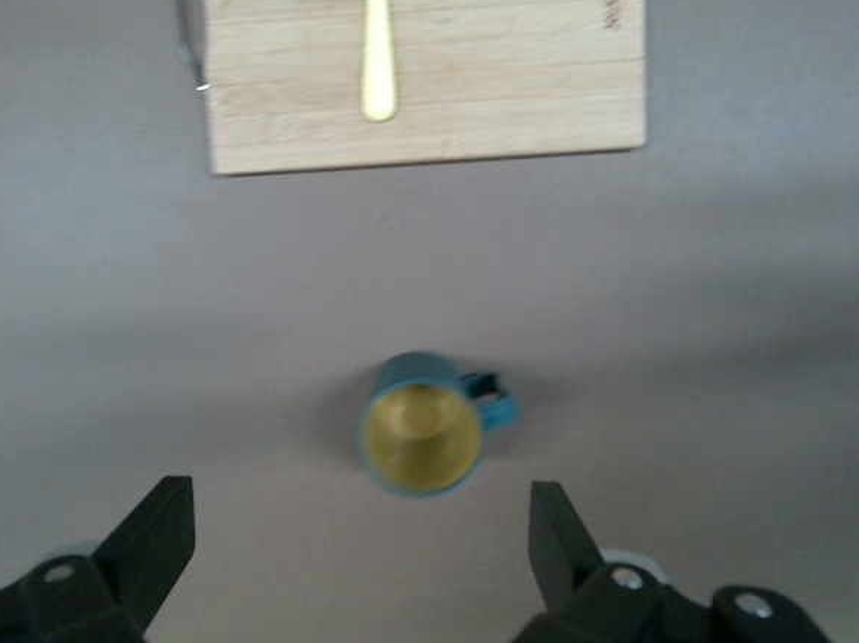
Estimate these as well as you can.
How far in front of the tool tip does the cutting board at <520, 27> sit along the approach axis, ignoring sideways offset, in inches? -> About 11.0 in.
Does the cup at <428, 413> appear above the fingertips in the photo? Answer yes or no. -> Yes.
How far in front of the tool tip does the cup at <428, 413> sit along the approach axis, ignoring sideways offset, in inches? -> About 11.0 in.
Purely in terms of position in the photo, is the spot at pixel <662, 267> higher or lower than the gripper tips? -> The spot at pixel <662, 267> is higher in the photo.
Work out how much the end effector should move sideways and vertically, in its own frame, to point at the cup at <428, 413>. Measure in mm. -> Aligning the claw with the cup at <428, 413> in the end effector's frame takes 33 mm to the right and 55 mm down.
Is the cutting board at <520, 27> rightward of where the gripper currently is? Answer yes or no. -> yes
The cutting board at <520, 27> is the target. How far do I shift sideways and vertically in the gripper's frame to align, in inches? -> You'd move 3.9 in to the right and 9.4 in up.
